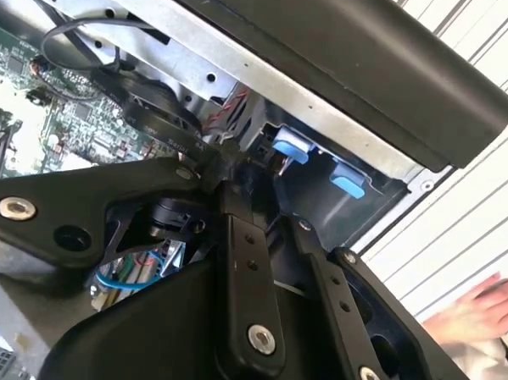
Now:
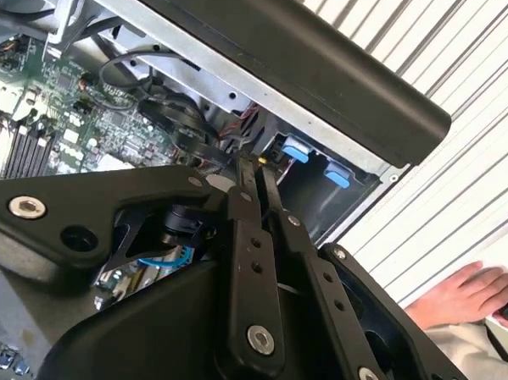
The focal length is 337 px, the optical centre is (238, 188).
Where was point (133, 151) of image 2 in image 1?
[103, 149]
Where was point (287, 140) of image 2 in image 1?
[280, 134]
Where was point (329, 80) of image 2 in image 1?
[339, 43]
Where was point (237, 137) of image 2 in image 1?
[220, 131]
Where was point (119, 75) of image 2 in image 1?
[81, 59]
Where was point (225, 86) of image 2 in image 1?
[201, 64]
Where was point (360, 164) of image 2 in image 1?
[381, 166]
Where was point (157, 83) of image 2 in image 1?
[126, 68]
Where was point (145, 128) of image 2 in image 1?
[115, 122]
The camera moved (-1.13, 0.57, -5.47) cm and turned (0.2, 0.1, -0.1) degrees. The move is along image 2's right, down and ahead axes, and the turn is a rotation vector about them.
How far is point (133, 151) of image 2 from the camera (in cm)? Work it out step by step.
In image 1: (103, 149)
Lens distortion: small
With the camera's turn undone = (103, 149) rotated by (-0.2, -0.1, 0.1) degrees = (102, 150)
Shift in x = 102 - 133 = -31 px
Pixels from centre = 102 - 238 = -136 px
Depth = (focal length · move right - pixels from centre · move ahead) / shift = (337 · (-1.13) - (-136) · (-5.47)) / (-31) = (-380.81 - 743.92) / (-31) = -1124.73 / (-31) = 36.3 cm
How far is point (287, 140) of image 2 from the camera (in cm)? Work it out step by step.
In image 1: (280, 134)
Lens distortion: small
With the camera's turn undone = (280, 134) rotated by (-0.2, -0.1, 0.1) degrees = (279, 135)
Shift in x = 279 - 287 = -8 px, too small to triangulate
Depth by eye ≈ 20.1 cm
